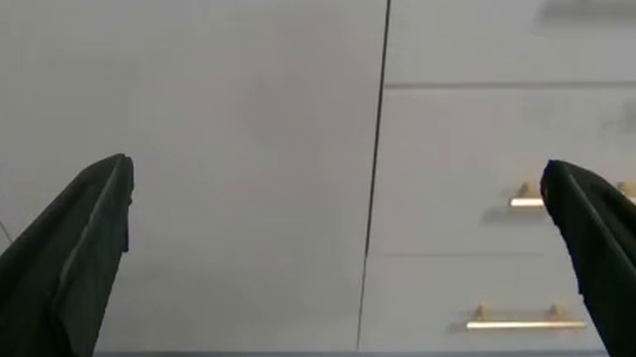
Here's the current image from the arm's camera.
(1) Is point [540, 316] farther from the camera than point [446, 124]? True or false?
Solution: True
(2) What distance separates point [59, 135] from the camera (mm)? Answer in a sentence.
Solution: The picture puts point [59, 135] at a depth of 444 mm.
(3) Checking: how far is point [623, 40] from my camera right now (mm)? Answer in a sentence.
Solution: Point [623, 40] has a depth from the camera of 389 mm.
